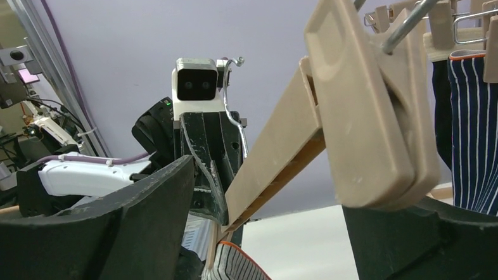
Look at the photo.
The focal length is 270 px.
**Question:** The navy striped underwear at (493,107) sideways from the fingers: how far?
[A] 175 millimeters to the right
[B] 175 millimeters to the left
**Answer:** [A]

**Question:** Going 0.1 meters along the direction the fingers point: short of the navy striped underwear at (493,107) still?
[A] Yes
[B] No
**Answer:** [B]

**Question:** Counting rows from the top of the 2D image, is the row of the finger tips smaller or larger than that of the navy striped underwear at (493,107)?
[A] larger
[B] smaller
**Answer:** [A]

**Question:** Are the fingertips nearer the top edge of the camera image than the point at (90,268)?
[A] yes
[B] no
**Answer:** [A]

